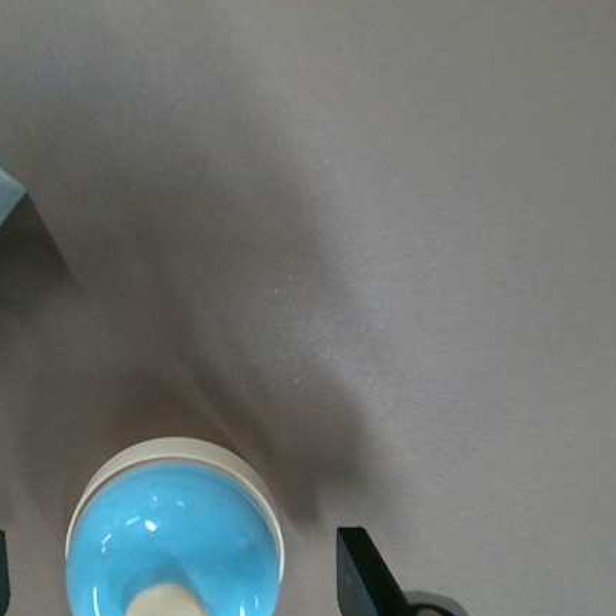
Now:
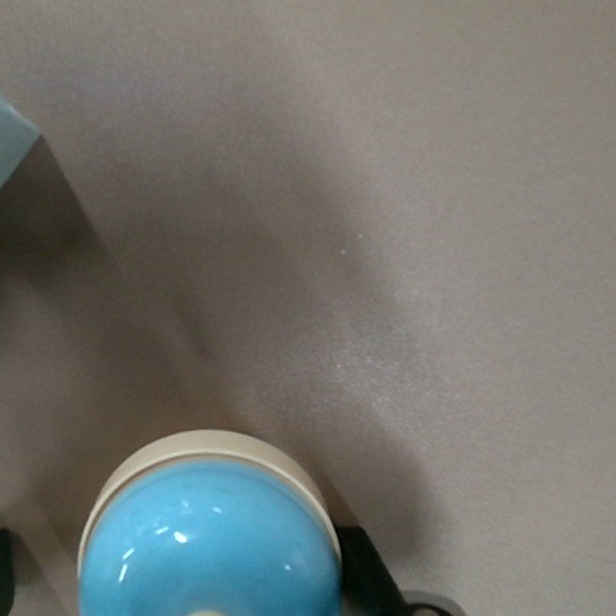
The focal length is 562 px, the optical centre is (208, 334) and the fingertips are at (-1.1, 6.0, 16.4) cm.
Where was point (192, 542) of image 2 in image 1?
[159, 529]
